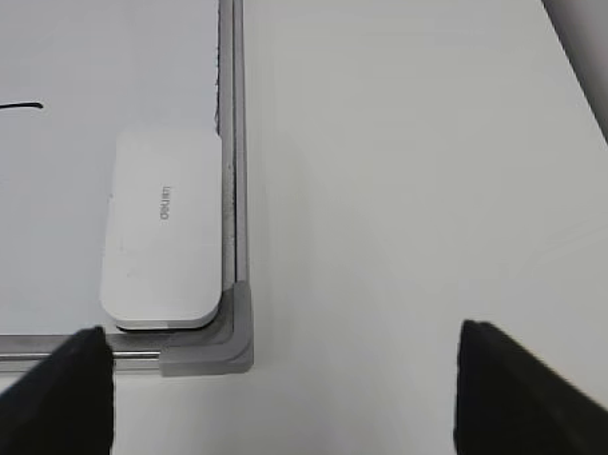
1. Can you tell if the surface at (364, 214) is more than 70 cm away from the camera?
No.
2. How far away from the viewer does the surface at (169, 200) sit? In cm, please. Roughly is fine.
36 cm.
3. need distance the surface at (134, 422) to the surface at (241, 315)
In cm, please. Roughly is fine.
7 cm.
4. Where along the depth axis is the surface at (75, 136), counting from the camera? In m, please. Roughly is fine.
0.41 m.
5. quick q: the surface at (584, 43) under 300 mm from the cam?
No.
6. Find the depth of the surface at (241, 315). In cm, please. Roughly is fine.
34 cm.
